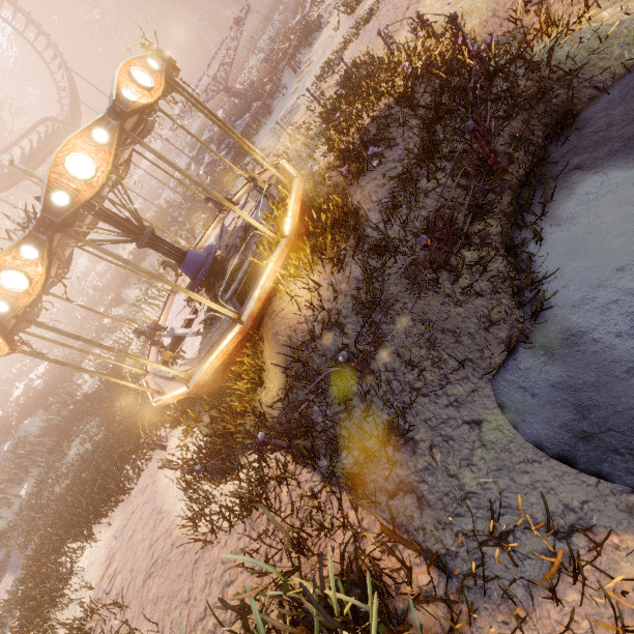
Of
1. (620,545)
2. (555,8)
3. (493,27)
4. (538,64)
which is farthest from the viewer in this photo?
(493,27)

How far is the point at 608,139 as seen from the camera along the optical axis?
477 centimetres

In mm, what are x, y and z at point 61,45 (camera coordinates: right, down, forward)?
(-48050, -51190, 62099)

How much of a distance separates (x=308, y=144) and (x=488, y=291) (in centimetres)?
1075

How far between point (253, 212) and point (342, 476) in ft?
26.2

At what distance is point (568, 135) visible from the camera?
5.28 meters

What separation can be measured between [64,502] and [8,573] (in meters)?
4.71

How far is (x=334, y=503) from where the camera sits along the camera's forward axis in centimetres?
472

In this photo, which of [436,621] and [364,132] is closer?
[436,621]

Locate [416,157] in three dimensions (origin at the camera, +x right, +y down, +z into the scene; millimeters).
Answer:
(1852, -2942, 6099)

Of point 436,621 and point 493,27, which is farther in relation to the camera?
point 493,27

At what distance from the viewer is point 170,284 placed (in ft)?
20.2

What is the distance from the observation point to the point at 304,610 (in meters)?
4.17

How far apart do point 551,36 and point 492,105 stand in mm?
1588

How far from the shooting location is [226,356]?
24.1 ft

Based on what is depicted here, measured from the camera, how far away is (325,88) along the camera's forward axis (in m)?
14.5

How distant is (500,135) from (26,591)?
52.6 ft

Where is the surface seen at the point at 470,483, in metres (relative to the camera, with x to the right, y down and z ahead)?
(1.79, 1.93, 3.87)

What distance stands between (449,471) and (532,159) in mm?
5101

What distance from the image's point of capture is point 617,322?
378 cm

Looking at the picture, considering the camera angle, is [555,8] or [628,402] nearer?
[628,402]

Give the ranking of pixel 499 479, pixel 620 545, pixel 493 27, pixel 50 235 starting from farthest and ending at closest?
pixel 493 27 → pixel 50 235 → pixel 499 479 → pixel 620 545

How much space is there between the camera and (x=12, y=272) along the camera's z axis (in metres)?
5.04
